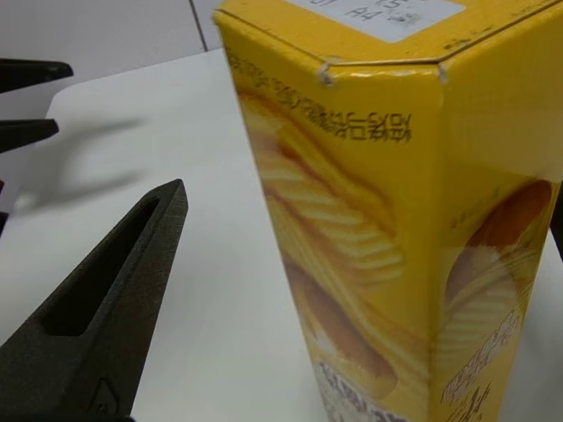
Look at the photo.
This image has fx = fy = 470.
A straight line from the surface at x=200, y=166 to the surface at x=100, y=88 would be 24.8 centimetres long.
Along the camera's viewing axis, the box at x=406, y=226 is 7.4 centimetres out.
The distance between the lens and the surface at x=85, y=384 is 7.2 centimetres.
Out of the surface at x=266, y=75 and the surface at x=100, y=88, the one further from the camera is the surface at x=100, y=88.
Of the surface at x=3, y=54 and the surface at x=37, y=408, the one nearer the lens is the surface at x=37, y=408.
